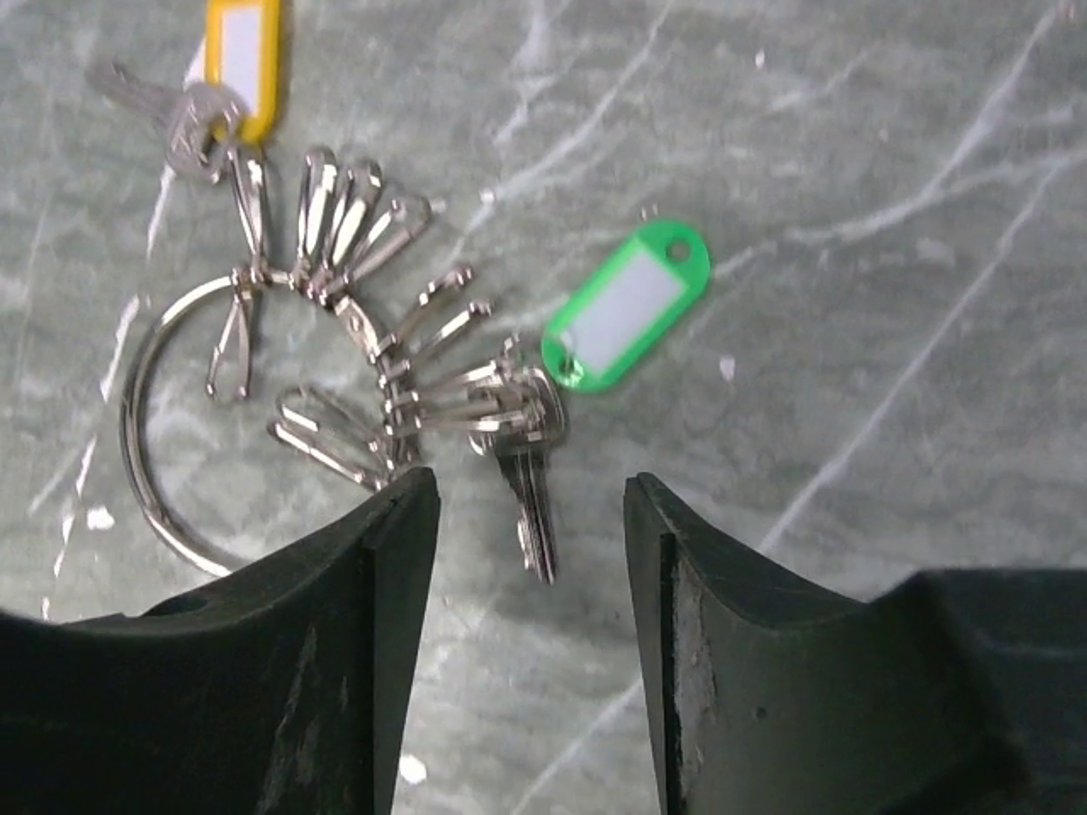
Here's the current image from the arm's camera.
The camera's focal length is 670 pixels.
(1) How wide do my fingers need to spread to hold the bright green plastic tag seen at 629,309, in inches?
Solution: Best guess: 0.9 inches.
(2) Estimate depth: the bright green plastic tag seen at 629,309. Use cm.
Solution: It's about 16.2 centimeters away.
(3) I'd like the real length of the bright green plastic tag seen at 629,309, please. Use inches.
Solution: Approximately 2.0 inches.
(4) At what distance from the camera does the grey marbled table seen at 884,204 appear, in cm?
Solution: Roughly 15.6 centimeters from the viewpoint.
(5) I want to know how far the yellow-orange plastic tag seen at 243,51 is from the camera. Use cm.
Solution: Roughly 17.8 centimeters.
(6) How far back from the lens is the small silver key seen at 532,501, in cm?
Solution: Estimated at 16.7 centimeters.
